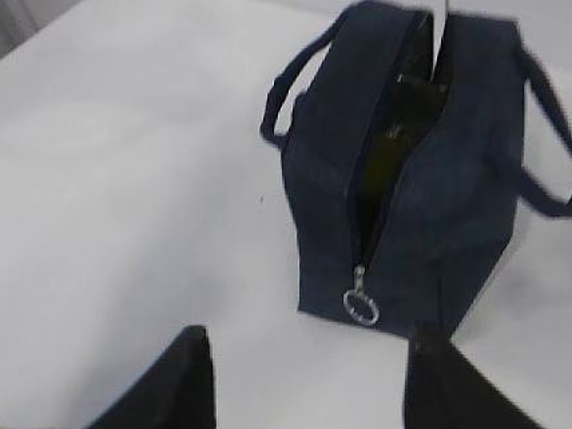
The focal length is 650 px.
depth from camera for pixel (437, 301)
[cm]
It's roughly 47.1 centimetres from the lens.
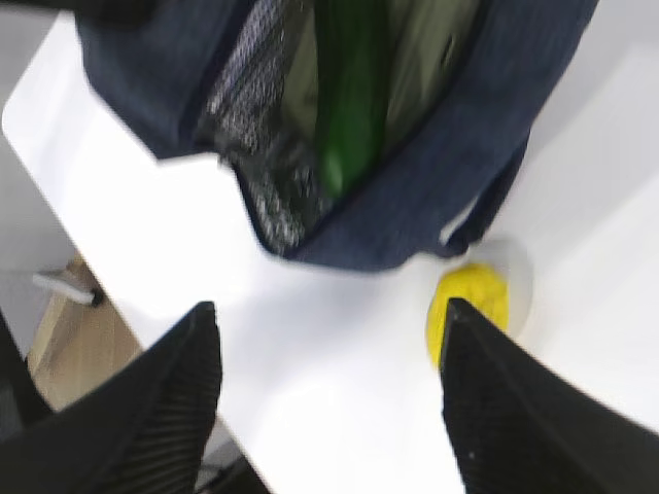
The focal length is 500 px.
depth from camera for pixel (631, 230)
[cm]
It's roughly 28.5 centimetres from the lens.
